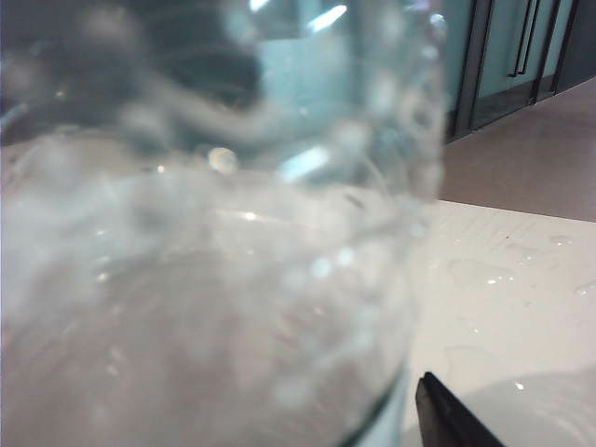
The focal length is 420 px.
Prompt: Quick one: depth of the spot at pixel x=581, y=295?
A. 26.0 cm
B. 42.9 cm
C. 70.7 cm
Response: A. 26.0 cm

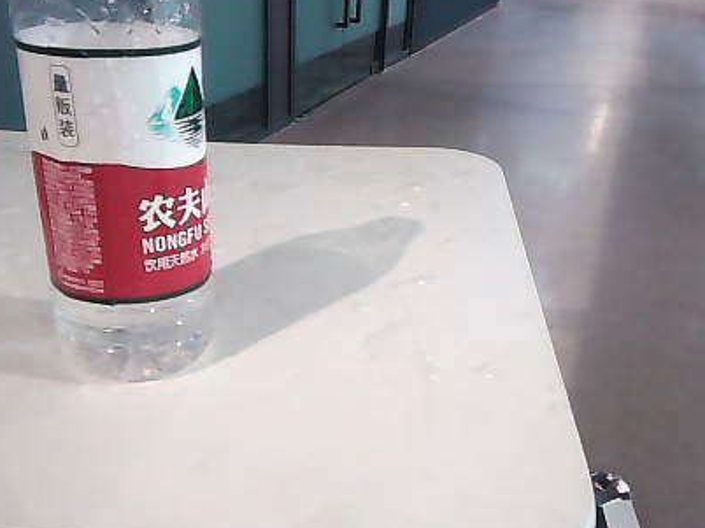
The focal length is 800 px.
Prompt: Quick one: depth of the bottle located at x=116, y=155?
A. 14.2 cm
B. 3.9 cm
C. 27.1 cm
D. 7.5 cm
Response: C. 27.1 cm

